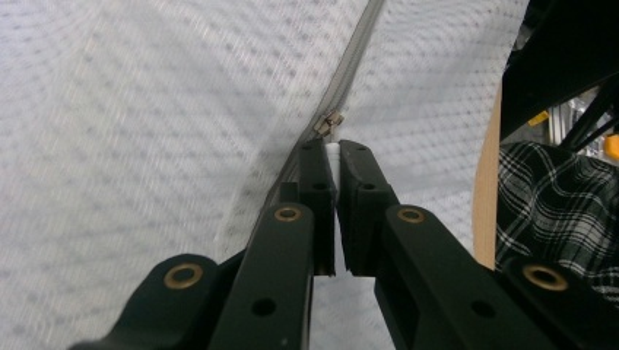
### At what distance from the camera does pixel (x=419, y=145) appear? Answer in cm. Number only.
16.0

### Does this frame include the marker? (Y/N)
N

